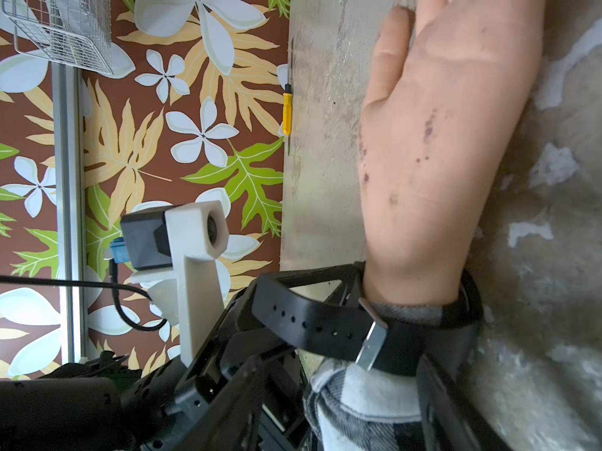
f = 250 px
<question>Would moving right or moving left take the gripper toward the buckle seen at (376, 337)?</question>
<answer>Right.</answer>
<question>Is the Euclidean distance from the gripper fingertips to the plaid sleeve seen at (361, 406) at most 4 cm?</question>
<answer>Yes.</answer>
